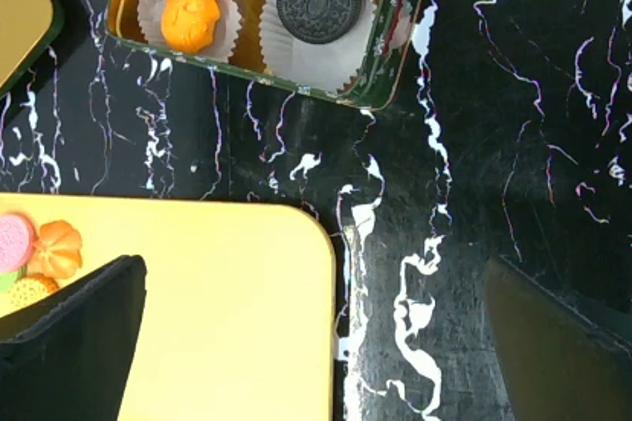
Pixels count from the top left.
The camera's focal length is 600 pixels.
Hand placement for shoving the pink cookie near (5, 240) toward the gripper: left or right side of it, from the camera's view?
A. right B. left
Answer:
B.
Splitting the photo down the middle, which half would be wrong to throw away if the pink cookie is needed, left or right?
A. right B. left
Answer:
B.
